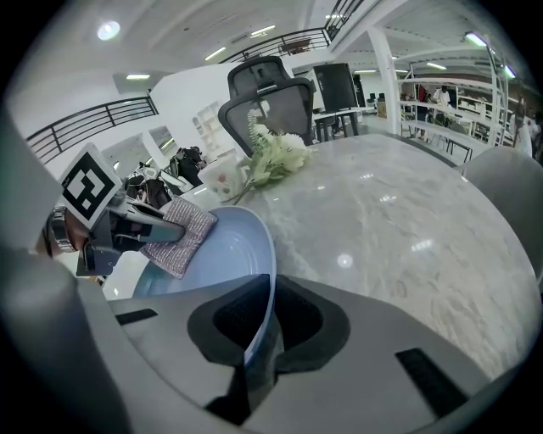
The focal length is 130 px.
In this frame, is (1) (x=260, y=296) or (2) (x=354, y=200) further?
(2) (x=354, y=200)

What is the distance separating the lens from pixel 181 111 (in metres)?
2.59

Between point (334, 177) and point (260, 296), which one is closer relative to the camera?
point (260, 296)

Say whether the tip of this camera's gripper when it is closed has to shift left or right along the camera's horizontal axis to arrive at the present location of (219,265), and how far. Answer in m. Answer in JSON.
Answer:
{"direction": "left", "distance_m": 0.063}

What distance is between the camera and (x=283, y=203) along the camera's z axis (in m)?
0.22

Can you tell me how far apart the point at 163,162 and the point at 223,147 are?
1.97 metres

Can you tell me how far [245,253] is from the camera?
0.495 feet

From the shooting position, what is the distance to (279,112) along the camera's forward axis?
57.4cm

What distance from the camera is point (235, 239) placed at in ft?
0.55

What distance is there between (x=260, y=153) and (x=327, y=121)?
1.61 m

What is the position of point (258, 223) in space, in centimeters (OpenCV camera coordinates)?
(-1.7, 1.3, 15.0)

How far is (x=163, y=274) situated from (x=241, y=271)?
149 mm

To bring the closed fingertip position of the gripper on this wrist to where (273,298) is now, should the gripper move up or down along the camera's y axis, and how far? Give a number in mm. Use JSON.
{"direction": "down", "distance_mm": 19}

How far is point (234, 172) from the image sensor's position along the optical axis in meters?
0.28

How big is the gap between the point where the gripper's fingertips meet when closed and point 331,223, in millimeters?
99

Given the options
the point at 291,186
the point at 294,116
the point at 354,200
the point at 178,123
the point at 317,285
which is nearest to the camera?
the point at 317,285

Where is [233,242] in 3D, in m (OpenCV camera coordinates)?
(-0.053, 0.041, 0.167)

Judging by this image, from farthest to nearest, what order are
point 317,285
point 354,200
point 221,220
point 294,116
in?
1. point 294,116
2. point 221,220
3. point 354,200
4. point 317,285

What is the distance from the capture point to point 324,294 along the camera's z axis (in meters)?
0.07

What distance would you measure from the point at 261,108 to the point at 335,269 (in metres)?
0.72

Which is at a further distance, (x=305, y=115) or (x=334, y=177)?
(x=305, y=115)

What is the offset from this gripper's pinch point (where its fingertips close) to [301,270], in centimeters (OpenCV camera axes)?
(3.6, 0.7, 1.7)

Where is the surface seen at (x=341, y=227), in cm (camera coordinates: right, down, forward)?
(8.1, 1.8, 14.1)

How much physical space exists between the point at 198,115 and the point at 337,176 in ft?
13.73

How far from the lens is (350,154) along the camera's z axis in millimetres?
260

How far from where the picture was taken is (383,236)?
11.0 cm

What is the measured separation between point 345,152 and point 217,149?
3.86 meters
